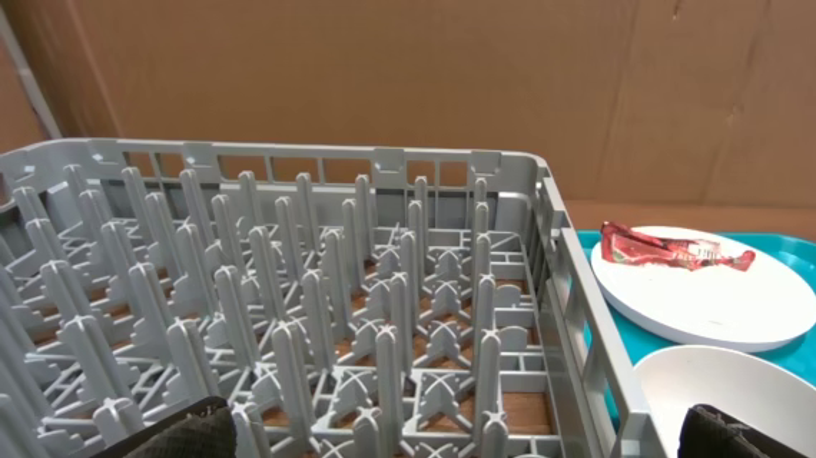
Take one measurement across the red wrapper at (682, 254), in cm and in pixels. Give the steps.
Physical size ≈ 13.6 cm
Edge pixels: (602, 240), (747, 267)
Size in the image = √((747 - 602)² + (267 - 240)²) = 147 px
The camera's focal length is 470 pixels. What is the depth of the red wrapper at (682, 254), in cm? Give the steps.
Depth = focal length · physical size / size in the image = 470 · 13.6 / 147 = 43.5 cm
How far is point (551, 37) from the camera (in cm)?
51.8
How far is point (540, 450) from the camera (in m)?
0.263
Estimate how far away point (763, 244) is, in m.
0.500
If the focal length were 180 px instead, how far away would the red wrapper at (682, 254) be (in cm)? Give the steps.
Depth = focal length · physical size / size in the image = 180 · 13.6 / 147 = 16.7 cm
